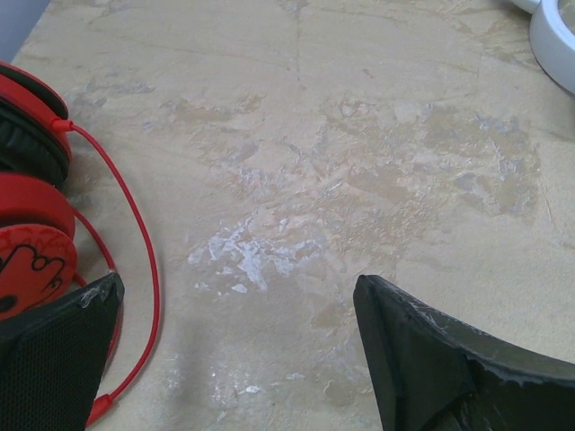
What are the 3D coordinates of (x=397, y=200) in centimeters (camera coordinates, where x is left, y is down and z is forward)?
(-6.7, -0.9, 24.1)

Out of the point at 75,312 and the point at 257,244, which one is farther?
the point at 257,244

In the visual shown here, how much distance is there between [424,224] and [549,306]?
0.076 meters

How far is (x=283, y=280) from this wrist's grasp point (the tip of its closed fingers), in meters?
0.072

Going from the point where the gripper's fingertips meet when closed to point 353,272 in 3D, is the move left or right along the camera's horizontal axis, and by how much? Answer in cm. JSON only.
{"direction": "right", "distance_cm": 5.3}

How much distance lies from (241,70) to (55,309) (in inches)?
9.31

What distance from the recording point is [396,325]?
0.381 ft

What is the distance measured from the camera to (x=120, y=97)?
27.9 cm

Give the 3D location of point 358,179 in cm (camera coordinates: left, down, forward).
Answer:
(-4.5, -2.3, 24.8)

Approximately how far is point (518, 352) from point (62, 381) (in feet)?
0.366

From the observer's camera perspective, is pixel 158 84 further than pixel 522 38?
No

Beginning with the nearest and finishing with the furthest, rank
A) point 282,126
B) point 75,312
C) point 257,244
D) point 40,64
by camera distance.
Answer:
1. point 75,312
2. point 257,244
3. point 282,126
4. point 40,64

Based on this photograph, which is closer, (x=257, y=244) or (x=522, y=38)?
(x=257, y=244)

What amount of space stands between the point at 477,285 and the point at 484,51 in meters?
0.188

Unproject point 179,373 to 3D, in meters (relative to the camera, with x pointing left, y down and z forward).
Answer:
(0.056, 0.081, 0.195)

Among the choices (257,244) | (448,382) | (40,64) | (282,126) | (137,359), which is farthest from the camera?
(40,64)

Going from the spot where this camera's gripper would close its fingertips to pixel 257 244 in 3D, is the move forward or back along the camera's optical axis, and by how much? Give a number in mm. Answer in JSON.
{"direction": "forward", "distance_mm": 80}

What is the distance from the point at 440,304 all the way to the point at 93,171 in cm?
22.9

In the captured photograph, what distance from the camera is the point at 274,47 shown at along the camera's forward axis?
30.3 centimetres

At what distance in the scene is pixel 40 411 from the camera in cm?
9.0

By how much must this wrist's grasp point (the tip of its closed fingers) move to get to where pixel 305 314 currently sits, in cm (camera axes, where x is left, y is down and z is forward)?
(-2.5, 2.7, 6.2)

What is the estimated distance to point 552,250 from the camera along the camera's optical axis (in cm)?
22.7

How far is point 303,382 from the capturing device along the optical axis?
0.194m

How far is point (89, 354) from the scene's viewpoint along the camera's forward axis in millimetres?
115

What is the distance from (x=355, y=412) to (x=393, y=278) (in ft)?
0.239

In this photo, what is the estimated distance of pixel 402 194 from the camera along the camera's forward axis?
243 millimetres

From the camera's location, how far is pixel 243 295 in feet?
0.700
